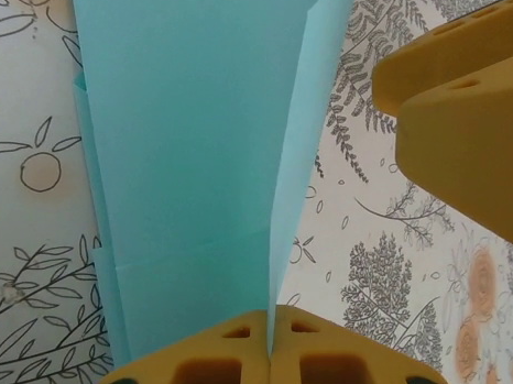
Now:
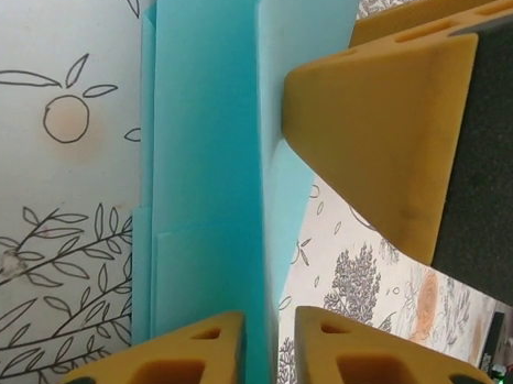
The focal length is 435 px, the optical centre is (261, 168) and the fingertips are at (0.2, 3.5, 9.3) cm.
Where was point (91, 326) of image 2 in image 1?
[91, 337]
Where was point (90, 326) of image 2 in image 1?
[90, 337]
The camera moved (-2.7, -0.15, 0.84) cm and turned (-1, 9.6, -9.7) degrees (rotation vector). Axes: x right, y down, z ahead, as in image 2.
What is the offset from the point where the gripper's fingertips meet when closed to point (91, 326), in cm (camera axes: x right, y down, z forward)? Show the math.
Same point in image 1: (91, 337)
Lens distortion: small
Corrected for the turn = (91, 337) rotated by (1, -9.6, 9.7) degrees = (-27, 303)
Disparity in x = -27 - 91 = -118 px
Pixels from centre = -27 - 261 = -288 px
Depth = (focal length * move right - pixels from centre * move ahead) / disparity = (435 * (-2.7) - (-288) * 0.84) / (-118) = (-1174.5 - (-241.92)) / (-118) = -932.58 / (-118) = 7.9 cm
Right of the camera = (x - centre x) * depth / focal length = (91 - 261) * 7.9 / 435 = -3.1 cm
Down from the camera = (y - centre y) * depth / focal length = (326 - 168) * 7.9 / 435 = 2.9 cm
Offset = (right, down, depth) - fingertips = (-3.1, 2.9, 7.9) - (0.2, 3.5, 9.3) = (-3.3, -0.6, -1.4) cm
Between the fingers? maybe
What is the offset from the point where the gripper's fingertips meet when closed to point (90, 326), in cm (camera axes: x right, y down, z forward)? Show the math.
Same point in image 1: (90, 337)
Lens distortion: small
Corrected for the turn = (90, 337) rotated by (1, -9.6, 9.7) degrees = (-28, 303)
Disparity in x = -28 - 90 = -118 px
Pixels from centre = -28 - 261 = -289 px
Depth = (focal length * move right - pixels from centre * move ahead) / disparity = (435 * (-2.7) - (-289) * 0.84) / (-118) = (-1174.5 - (-242.76)) / (-118) = -931.74 / (-118) = 7.9 cm
Right of the camera = (x - centre x) * depth / focal length = (90 - 261) * 7.9 / 435 = -3.1 cm
Down from the camera = (y - centre y) * depth / focal length = (326 - 168) * 7.9 / 435 = 2.9 cm
Offset = (right, down, depth) - fingertips = (-3.1, 2.9, 7.9) - (0.2, 3.5, 9.3) = (-3.3, -0.6, -1.4) cm
Between the fingers? maybe
